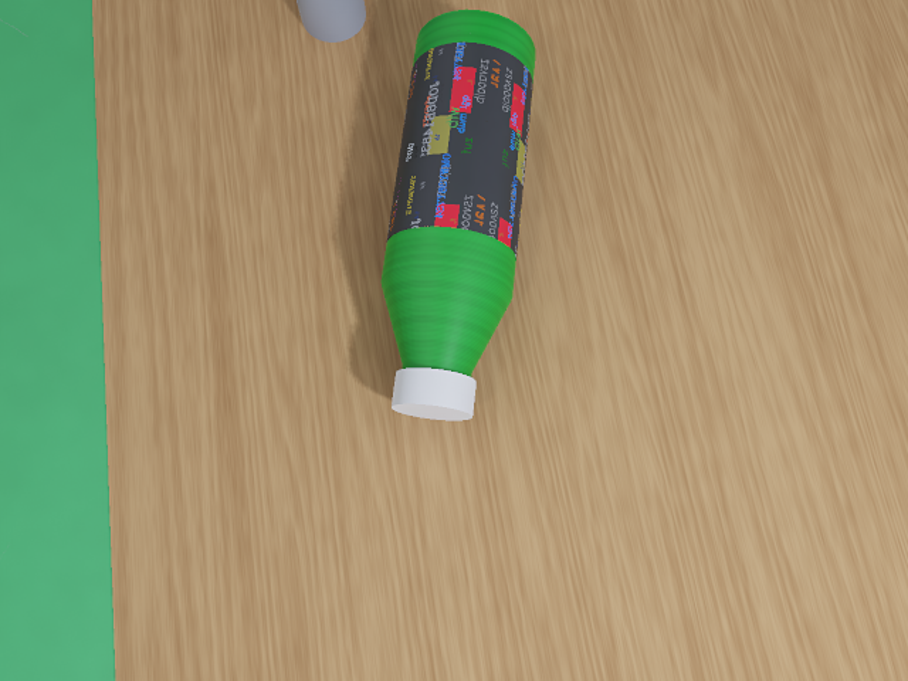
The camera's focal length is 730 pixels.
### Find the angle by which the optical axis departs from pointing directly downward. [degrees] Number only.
15

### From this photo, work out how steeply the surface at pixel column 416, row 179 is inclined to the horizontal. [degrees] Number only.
38

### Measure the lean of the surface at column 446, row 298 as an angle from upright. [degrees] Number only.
68

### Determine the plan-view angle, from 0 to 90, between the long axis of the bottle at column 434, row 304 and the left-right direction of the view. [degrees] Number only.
84

